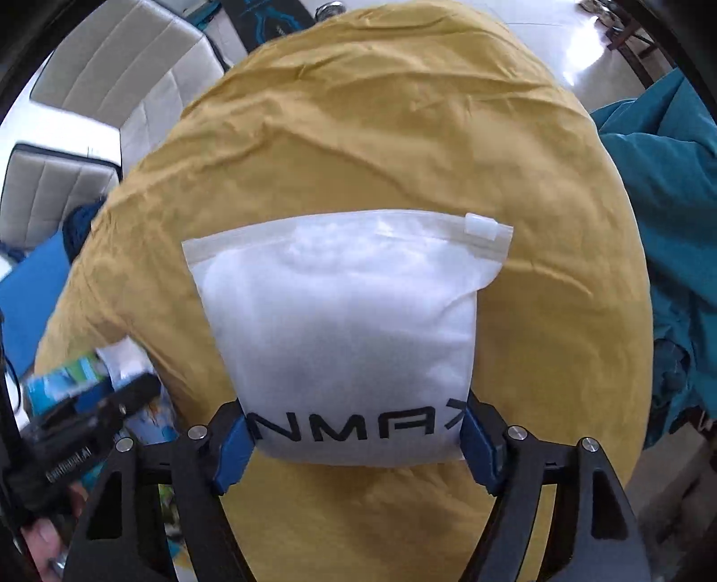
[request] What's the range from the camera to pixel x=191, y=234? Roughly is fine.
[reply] 15 cm.
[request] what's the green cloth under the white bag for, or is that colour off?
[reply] the cloth is mustard yellow, not green
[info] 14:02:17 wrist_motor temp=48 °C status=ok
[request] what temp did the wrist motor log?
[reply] 48 °C
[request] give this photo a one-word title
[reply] gripping
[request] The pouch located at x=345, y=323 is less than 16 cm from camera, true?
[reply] Yes.
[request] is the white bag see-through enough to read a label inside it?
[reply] no, it's too cloudy
